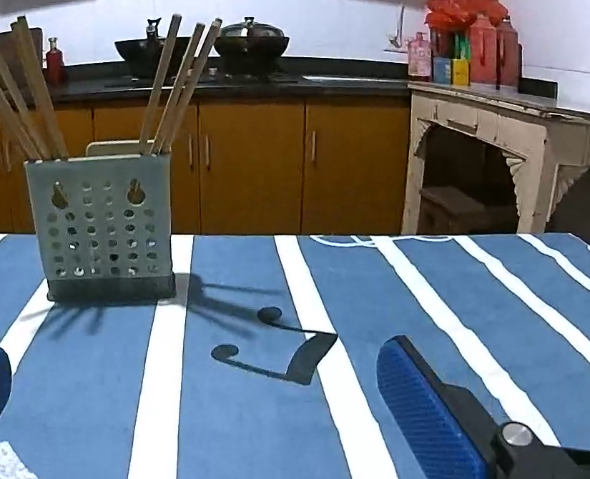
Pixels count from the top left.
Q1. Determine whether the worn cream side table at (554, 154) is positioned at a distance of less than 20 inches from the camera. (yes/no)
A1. no

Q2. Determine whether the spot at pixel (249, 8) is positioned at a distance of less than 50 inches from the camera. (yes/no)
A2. no

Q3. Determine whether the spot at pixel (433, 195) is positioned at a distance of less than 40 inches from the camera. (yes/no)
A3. no

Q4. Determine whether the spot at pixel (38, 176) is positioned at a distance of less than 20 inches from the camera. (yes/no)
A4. yes

